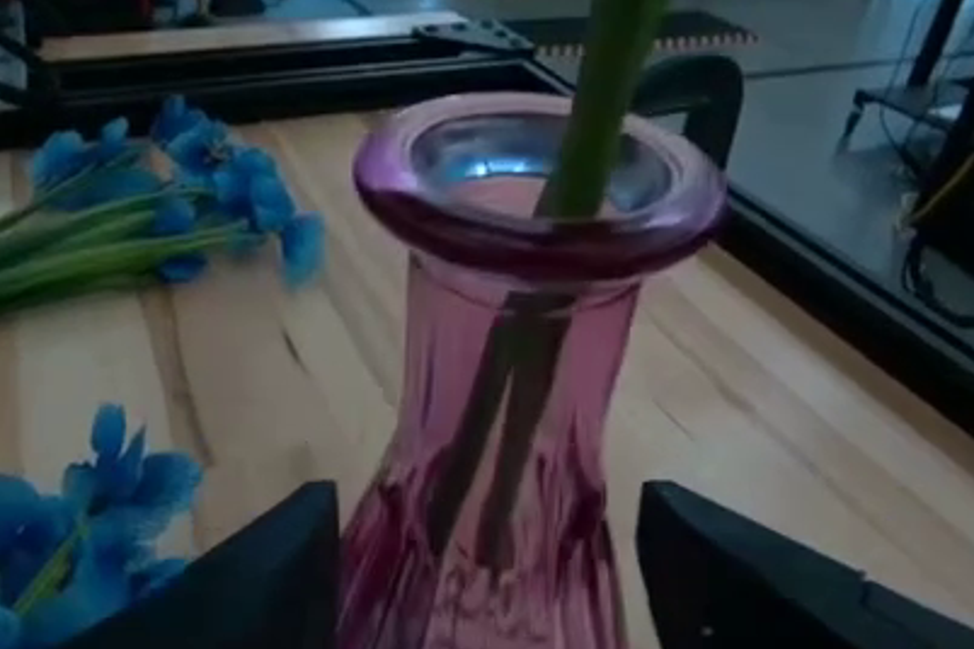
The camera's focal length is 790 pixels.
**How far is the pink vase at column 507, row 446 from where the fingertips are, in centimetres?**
2.9

